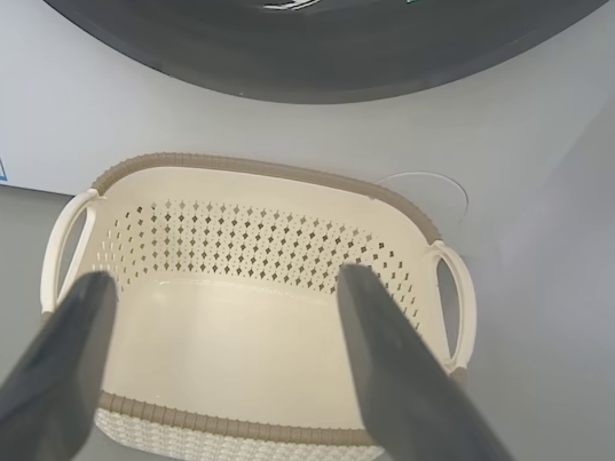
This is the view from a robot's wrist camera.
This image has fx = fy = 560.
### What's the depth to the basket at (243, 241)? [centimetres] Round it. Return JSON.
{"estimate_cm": 51}

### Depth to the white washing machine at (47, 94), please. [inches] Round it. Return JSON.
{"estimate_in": 17}

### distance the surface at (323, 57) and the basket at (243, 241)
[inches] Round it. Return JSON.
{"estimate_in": 8}

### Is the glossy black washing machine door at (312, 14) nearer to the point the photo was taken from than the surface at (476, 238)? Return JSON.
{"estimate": true}

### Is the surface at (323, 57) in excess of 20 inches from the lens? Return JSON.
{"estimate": false}

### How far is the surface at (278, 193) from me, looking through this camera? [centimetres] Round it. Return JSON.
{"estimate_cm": 47}

